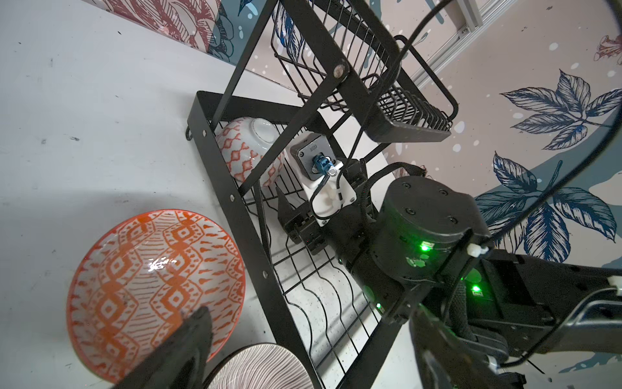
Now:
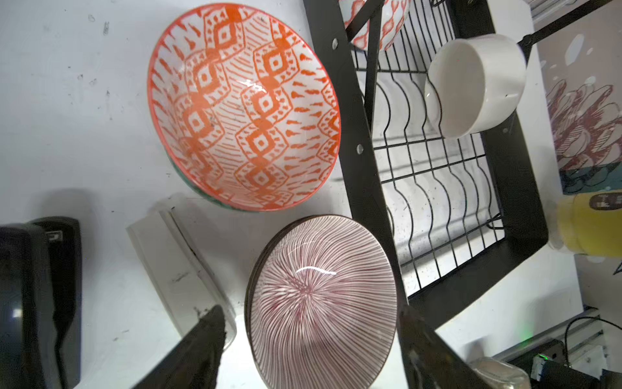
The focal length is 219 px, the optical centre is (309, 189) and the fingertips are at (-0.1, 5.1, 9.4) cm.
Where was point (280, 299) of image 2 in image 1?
out of view
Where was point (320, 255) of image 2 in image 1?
[247, 385]
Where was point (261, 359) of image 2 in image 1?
out of view
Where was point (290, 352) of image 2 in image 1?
out of view
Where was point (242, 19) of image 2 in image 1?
[152, 218]
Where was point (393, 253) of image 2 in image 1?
[306, 357]
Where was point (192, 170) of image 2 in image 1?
[108, 365]
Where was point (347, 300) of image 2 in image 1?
out of view
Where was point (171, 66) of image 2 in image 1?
[87, 280]
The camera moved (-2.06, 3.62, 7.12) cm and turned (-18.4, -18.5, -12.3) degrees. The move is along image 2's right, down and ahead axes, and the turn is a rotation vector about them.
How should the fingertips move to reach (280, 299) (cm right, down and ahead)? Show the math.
In image 1: out of view, so can't triangulate
Depth ~ 18.1 cm
Right of the camera ~ -2.5 cm
Down from the camera ~ 8.5 cm
From the fingertips = (right, down, depth) - fingertips = (-2.5, 8.5, 18.1) - (-0.1, 5.1, 9.4) = (-2.4, 3.4, 8.7) cm
Is that point where the fingertips would close? no
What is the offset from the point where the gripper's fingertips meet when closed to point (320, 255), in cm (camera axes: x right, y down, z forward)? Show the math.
In image 1: (247, 385)
Lens distortion: small, but non-square pixels can throw off triangulation
Depth ~ 19.9 cm
Right of the camera ~ 0.9 cm
Down from the camera ~ 5.6 cm
From the fingertips = (right, down, depth) - fingertips = (0.9, 5.6, 19.9) - (-0.1, 5.1, 9.4) = (1.0, 0.5, 10.5) cm
Is that point where the fingertips would close? no
